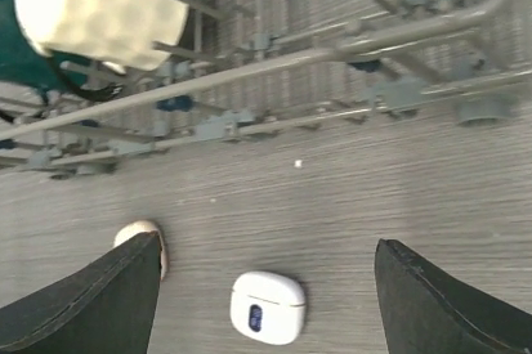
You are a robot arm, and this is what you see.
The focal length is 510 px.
Tell me if the white charging case seen at <268, 309> is wider than 10 centimetres.
=> No
Tell me the distance from the camera to the white charging case seen at <268, 309>. [centimetres] No need to be exact.
=> 33
